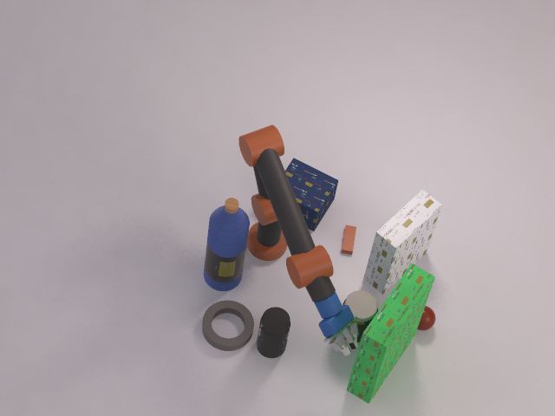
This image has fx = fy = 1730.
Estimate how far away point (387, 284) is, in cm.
392.4
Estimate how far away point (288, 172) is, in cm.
399.9
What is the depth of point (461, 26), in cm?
437.6
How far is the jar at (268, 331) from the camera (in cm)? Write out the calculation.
Real span: about 6.6 cm
Edge pixels: (258, 329), (288, 335)
Apparent span = sqrt((288 - 258)^2 + (335 - 329)^2) = 31 px
Distance from the camera = focal length * real span / apparent span = 1730 * 6.6 / 31 = 368.3 cm
